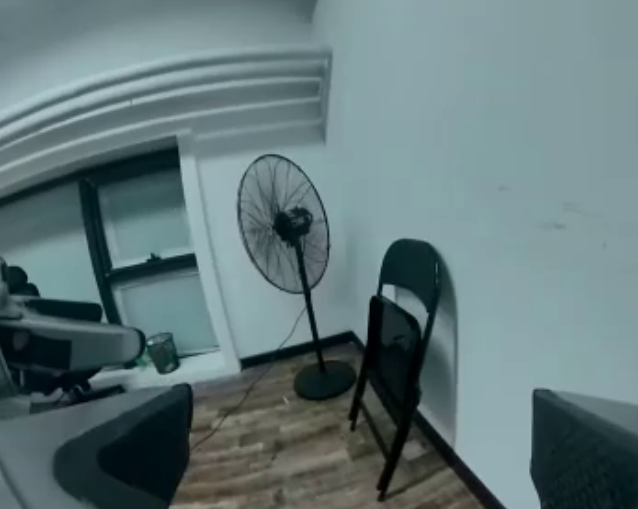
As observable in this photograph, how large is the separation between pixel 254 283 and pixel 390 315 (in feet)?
4.245

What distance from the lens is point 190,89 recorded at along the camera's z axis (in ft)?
5.312

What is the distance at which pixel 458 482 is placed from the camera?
2.675 ft

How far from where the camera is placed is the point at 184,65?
1.330 meters

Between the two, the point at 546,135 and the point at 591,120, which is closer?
the point at 591,120

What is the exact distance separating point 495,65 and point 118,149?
7.519 ft

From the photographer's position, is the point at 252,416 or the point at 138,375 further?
the point at 138,375

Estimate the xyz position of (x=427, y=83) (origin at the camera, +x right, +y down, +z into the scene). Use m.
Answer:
(0.313, -0.517, 0.720)

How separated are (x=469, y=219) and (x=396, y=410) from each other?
2.364ft

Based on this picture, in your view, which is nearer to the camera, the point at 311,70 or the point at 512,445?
the point at 512,445

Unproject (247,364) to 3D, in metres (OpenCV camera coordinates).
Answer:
(-0.577, 0.866, 2.102)

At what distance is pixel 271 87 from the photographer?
185.6cm

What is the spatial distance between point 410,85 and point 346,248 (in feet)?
4.070

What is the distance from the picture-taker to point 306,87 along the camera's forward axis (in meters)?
1.916

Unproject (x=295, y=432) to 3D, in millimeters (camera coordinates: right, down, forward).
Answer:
(-143, 935, 1317)

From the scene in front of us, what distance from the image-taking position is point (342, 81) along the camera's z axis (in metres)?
1.408

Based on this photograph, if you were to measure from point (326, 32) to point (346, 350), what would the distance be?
2238mm

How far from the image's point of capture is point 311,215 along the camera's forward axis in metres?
1.557

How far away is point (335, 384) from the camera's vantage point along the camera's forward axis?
1619mm

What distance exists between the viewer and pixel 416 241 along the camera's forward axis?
925mm

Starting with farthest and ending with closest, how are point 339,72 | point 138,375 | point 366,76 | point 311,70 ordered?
point 138,375, point 311,70, point 339,72, point 366,76

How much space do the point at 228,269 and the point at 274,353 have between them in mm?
750

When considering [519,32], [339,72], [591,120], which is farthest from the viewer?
[339,72]
